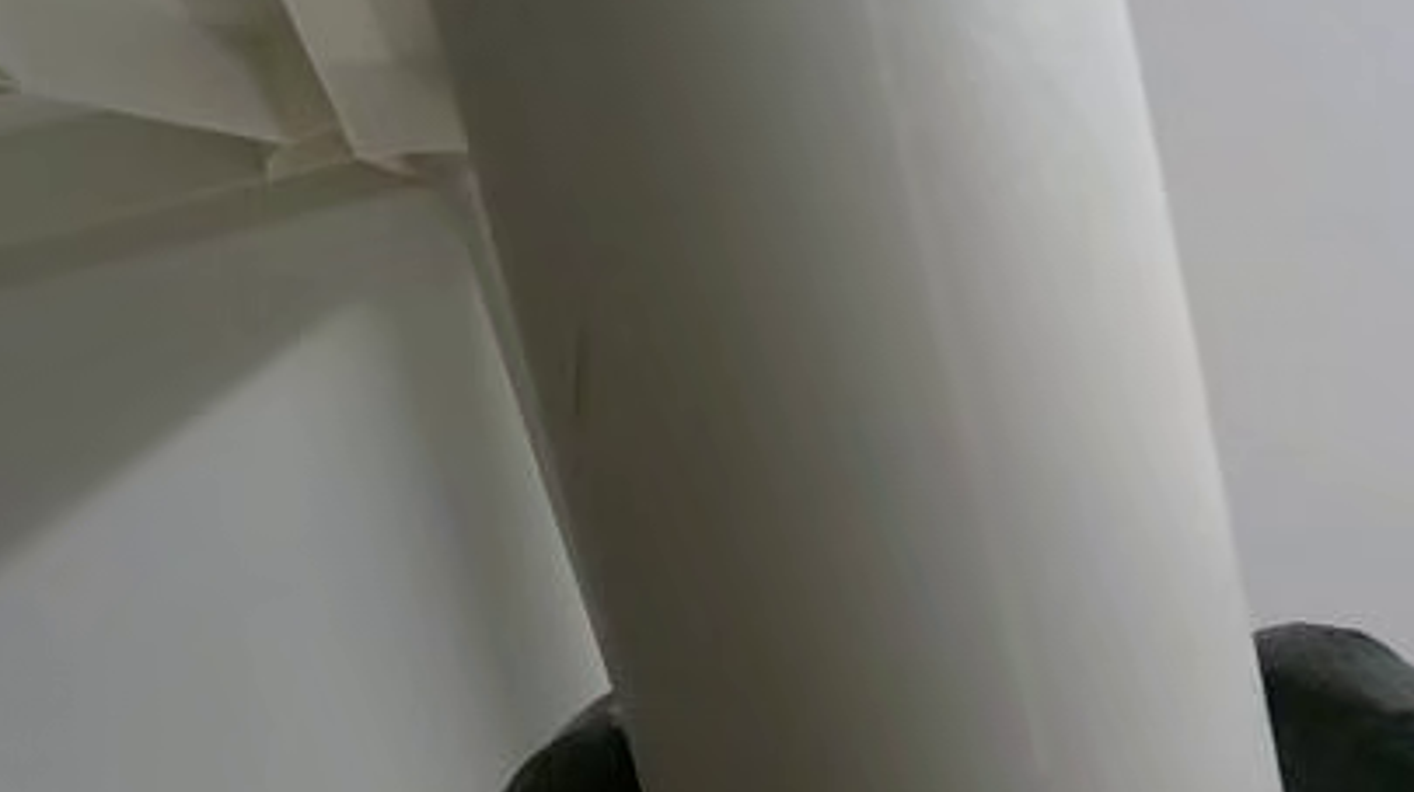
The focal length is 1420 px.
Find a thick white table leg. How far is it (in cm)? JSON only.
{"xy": [783, 26], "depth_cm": 5.7}
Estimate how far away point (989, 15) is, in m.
0.059
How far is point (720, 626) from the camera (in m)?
0.063
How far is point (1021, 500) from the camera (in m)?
0.060
